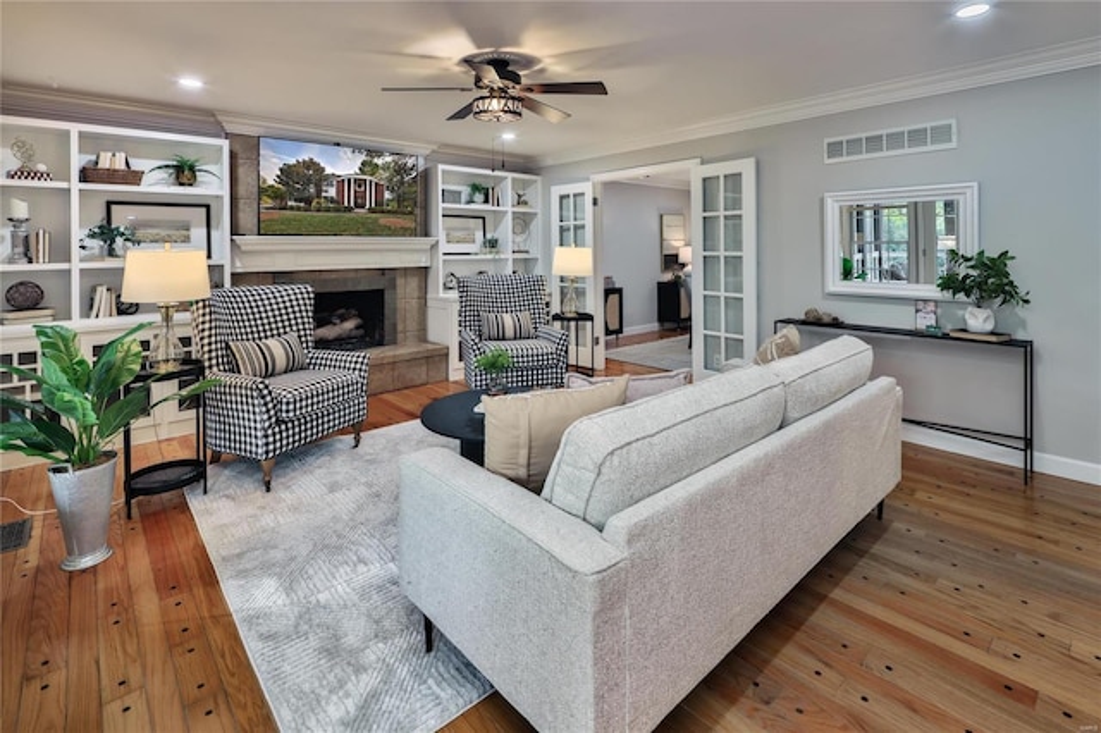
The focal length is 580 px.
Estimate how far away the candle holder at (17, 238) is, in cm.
389.3
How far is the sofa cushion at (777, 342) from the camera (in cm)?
274.6
